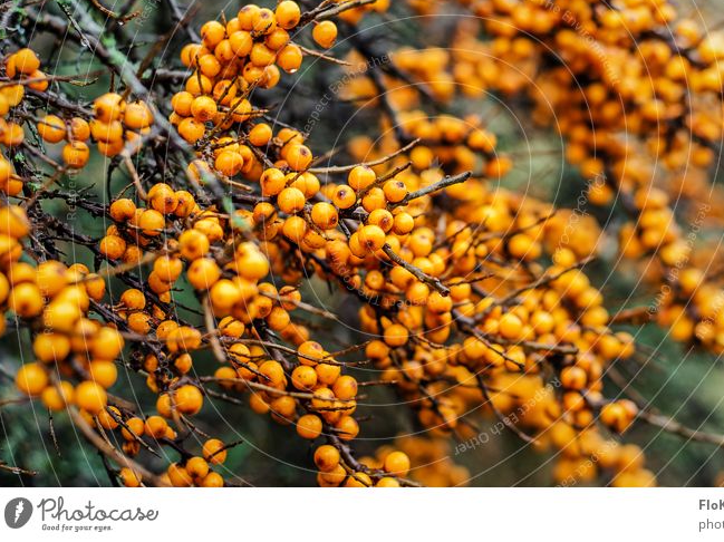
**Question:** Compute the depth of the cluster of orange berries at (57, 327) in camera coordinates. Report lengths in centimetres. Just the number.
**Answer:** 19.7

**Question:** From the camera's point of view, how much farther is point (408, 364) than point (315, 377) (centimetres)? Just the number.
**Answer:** 5.3

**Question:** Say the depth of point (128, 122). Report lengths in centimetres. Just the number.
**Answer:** 22.2

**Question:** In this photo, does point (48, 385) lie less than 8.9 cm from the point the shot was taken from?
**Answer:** no

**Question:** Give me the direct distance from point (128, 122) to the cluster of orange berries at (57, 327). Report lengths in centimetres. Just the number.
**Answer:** 5.8

